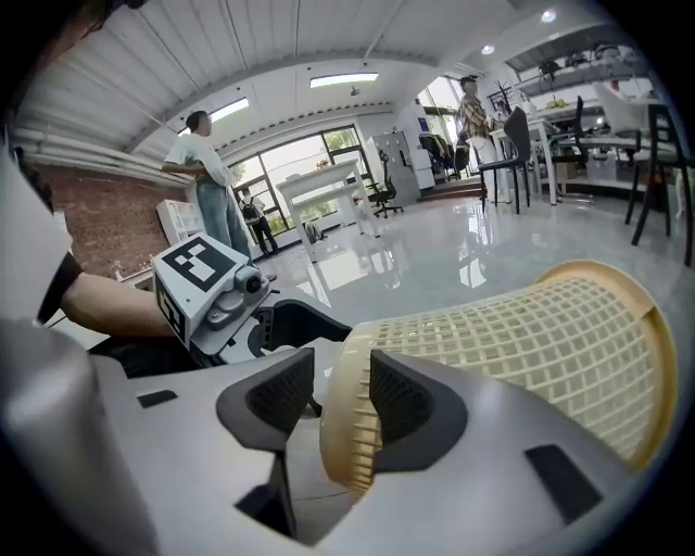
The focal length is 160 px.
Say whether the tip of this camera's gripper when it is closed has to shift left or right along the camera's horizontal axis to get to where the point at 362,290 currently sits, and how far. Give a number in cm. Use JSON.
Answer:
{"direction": "right", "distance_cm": 9.2}

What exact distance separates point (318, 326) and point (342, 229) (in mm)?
3302

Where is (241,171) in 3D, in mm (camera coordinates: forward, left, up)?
(3396, 2607, 2552)

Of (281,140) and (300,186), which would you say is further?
(281,140)

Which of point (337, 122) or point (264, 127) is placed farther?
point (337, 122)

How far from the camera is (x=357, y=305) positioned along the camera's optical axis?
0.66 m

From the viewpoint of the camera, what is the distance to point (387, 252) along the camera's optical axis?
114.4 centimetres

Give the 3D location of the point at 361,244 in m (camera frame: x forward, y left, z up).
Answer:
(1.631, -0.170, 0.266)

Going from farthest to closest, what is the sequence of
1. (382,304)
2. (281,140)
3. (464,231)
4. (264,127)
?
(281,140)
(264,127)
(464,231)
(382,304)

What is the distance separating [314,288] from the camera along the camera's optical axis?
3.300 feet

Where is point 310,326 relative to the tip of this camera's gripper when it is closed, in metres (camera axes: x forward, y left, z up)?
(0.088, 0.035, -0.015)

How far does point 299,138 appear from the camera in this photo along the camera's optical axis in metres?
3.49

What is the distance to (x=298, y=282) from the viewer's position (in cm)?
120.7

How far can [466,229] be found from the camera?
3.312 feet

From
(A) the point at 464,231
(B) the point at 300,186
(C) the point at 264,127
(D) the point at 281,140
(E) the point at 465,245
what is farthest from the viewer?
(D) the point at 281,140

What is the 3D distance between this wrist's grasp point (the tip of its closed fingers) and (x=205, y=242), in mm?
171

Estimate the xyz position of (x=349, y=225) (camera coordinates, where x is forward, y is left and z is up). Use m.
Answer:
(3.862, -0.119, 1.107)

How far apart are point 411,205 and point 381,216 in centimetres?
96.8

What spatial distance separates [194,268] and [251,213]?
3.60 metres

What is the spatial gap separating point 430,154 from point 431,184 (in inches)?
35.45

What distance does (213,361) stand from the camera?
11.0 centimetres

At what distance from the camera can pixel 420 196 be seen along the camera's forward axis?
3.86 m

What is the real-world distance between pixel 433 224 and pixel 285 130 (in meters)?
3.98

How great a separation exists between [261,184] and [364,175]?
2.75 m

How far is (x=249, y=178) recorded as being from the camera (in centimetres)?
351.3

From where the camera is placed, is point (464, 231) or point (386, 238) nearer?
point (464, 231)

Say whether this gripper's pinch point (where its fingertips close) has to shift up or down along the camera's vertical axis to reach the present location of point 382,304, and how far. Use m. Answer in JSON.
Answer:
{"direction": "down", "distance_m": 0.073}
